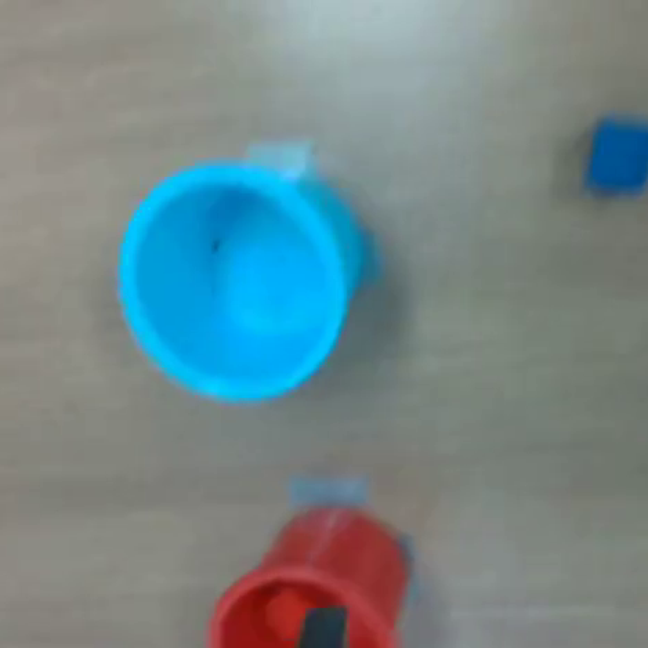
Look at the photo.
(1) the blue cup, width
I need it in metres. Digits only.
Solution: 0.100
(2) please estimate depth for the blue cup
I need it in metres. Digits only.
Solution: 0.429
